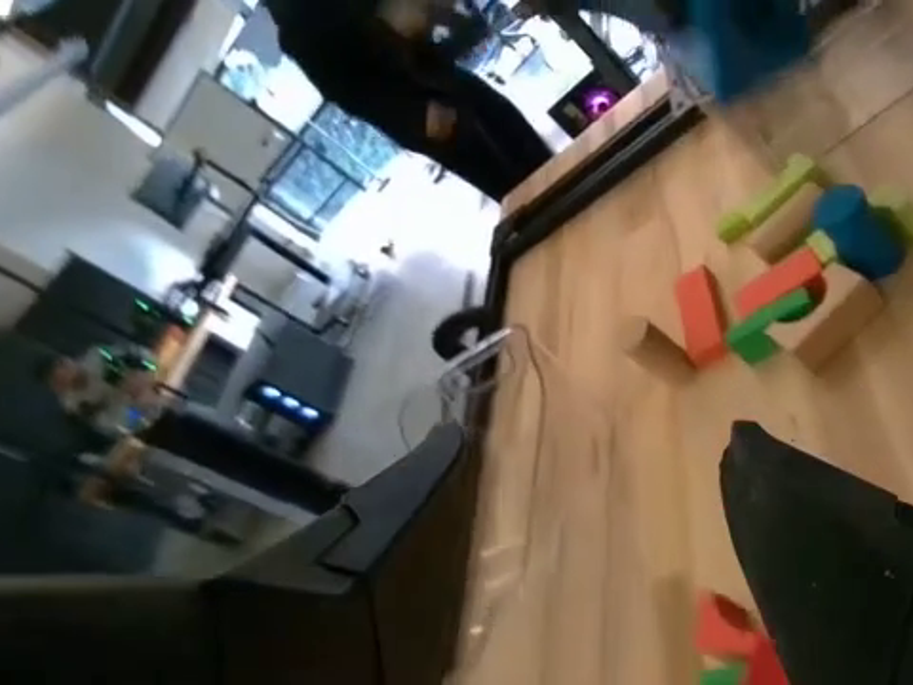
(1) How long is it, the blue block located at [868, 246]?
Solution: 0.066 meters
